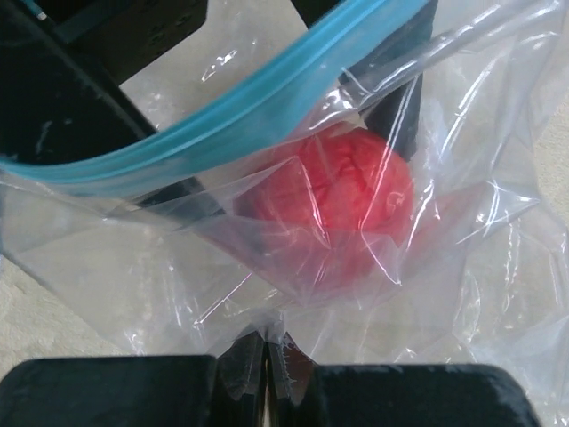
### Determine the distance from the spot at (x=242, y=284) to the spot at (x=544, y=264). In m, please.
It's about 0.150 m.

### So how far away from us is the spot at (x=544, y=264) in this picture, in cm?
Approximately 19.2 cm.

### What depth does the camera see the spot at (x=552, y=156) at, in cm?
It's about 19.5 cm away.

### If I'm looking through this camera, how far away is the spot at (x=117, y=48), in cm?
The spot at (x=117, y=48) sits about 9.4 cm away.

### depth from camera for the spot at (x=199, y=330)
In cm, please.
Around 18.9 cm.

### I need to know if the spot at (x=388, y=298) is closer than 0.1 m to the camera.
No.

